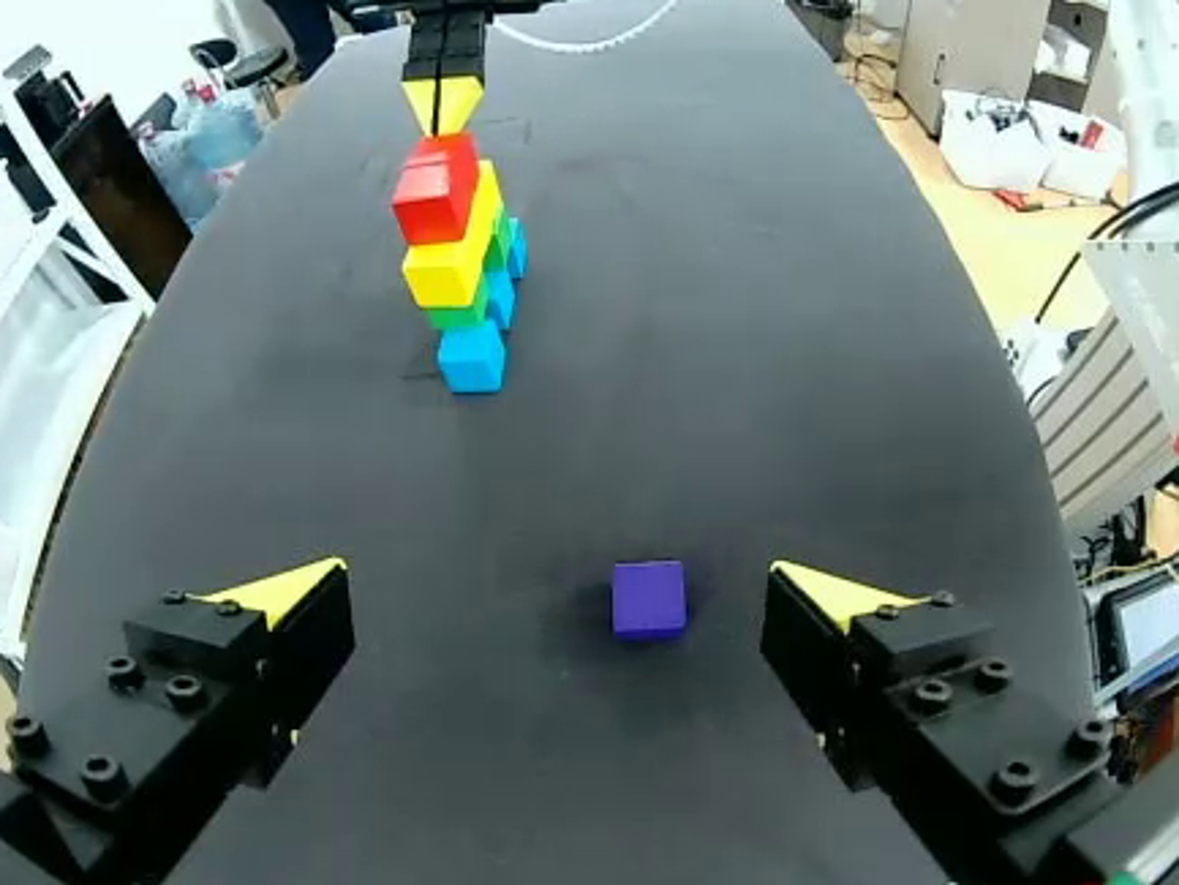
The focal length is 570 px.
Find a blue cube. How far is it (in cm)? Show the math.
Position in the image: (469, 355)
Endpoints: (439, 360), (504, 354)
Size in pixels = √((504 − 439)² + (360 − 354)²) = 65 px
Actual size ≈ 3.7 cm
Distance = focal length × actual size / size in pixels = 570 × 3.7 / 65 = 32.4 cm
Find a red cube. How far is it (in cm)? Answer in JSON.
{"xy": [434, 191], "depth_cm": 26.6}
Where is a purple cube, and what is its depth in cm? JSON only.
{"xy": [646, 586], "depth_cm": 23.0}
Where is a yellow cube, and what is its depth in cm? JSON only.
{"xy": [439, 273], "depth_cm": 28.1}
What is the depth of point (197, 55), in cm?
172.4
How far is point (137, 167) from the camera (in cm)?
145.0
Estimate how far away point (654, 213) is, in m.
0.42
